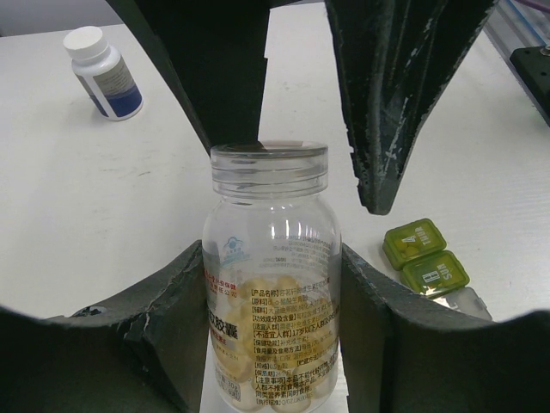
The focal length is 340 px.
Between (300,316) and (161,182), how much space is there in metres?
0.26

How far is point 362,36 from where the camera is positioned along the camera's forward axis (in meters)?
0.07

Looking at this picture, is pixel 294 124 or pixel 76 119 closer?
pixel 294 124

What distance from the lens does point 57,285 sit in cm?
28.3

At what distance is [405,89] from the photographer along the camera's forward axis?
0.09m

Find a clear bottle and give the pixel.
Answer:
[268, 198]

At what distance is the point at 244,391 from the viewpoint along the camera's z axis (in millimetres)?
114

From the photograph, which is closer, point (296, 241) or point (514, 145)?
point (296, 241)

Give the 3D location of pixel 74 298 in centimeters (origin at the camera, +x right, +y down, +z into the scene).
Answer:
(-16.6, 7.4, 27.6)

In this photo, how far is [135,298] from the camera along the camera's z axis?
0.08 metres

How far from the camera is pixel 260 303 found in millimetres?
105

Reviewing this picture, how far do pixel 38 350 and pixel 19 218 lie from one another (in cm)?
35.2

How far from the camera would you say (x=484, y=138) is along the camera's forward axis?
0.34 meters

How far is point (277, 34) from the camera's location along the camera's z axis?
452 mm

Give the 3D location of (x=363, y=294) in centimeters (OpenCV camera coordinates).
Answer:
(2.4, 2.3, 9.2)

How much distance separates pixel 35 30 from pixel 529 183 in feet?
2.32

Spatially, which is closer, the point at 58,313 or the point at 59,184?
the point at 58,313

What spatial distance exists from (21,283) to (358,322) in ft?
1.01
